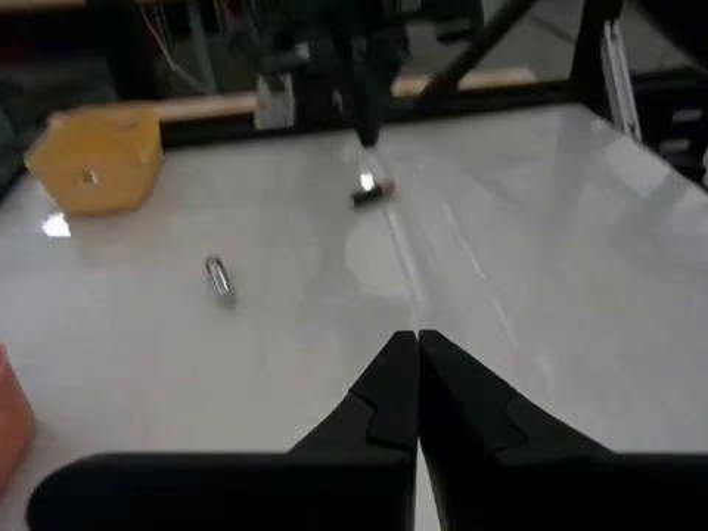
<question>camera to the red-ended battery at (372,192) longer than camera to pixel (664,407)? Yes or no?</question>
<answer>yes</answer>
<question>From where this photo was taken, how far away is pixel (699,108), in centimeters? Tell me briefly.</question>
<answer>Looking through the camera, pixel (699,108) is about 65.2 centimeters away.</answer>
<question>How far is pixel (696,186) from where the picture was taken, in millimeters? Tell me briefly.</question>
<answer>The depth of pixel (696,186) is 468 millimeters.</answer>
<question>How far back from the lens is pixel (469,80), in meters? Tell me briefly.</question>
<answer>The estimated depth of pixel (469,80) from the camera is 0.695 meters.</answer>
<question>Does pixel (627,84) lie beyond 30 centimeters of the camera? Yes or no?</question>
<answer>yes</answer>
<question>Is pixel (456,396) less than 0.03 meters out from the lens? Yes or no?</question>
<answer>no</answer>
